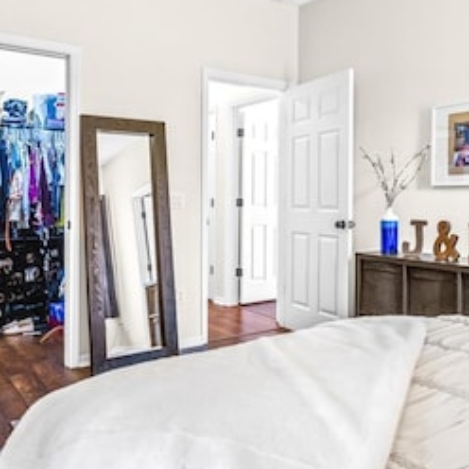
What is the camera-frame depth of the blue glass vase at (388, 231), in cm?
355.7
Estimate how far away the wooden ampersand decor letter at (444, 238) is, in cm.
331.6
